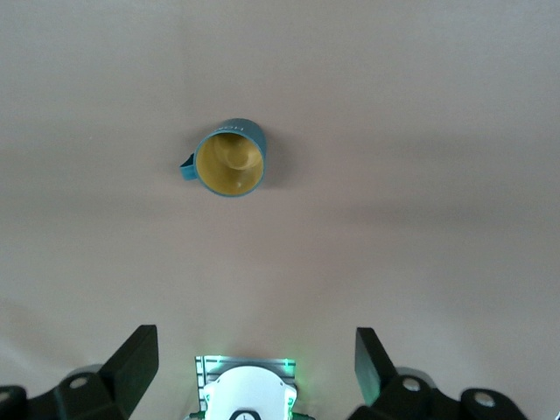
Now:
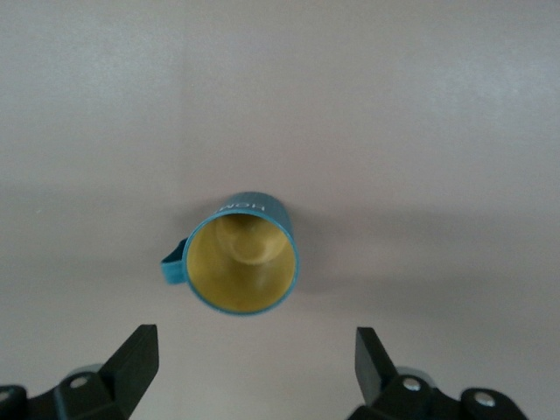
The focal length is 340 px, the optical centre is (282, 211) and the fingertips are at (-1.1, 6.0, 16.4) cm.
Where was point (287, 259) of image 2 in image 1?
[260, 164]
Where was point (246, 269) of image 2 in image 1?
[236, 172]
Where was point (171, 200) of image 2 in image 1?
[181, 126]
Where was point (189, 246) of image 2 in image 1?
[197, 155]
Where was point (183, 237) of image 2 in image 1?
[192, 152]
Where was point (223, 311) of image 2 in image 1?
[221, 195]
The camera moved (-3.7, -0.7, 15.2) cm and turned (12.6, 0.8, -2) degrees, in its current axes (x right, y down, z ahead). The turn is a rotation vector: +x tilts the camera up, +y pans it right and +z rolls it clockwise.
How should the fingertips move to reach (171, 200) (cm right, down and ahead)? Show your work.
In image 1: (181, 126)
Lens distortion: small, but the parallax is too slight for a reliable depth
Estimated depth: about 32.6 cm
Right of the camera = (x - centre x) * depth / focal length = (171 - 282) * 32.6 / 340 = -10.6 cm
Down from the camera = (y - centre y) * depth / focal length = (200 - 211) * 32.6 / 340 = -1.1 cm
From the fingertips = (right, down, depth) - fingertips = (-10.6, -1.1, 32.6) - (-1.1, 6.0, 16.4) = (-9.5, -7.1, 16.2) cm
Between the fingers? no
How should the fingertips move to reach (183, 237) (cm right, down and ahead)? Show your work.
In image 1: (192, 152)
Lens distortion: small
Without the rotation = (192, 152) rotated by (-12.6, -0.8, 2) degrees = (189, 224)
Shift in y = 224 - 237 = -13 px
Pixels from centre = 224 - 211 = 13 px
Depth = (focal length * move down - pixels from centre * move ahead) / shift = (340 * (-0.7) - 13 * 15.2) / (-13) = (-238 - 197.6) / (-13) = -435.6 / (-13) = 33.5 cm
Right of the camera = (x - centre x) * depth / focal length = (183 - 282) * 33.5 / 340 = -9.8 cm
Down from the camera = (y - centre y) * depth / focal length = (237 - 211) * 33.5 / 340 = 2.6 cm
From the fingertips = (right, down, depth) - fingertips = (-9.8, 2.6, 33.5) - (-1.1, 6.0, 16.4) = (-8.7, -3.4, 17.1) cm
Between the fingers? no
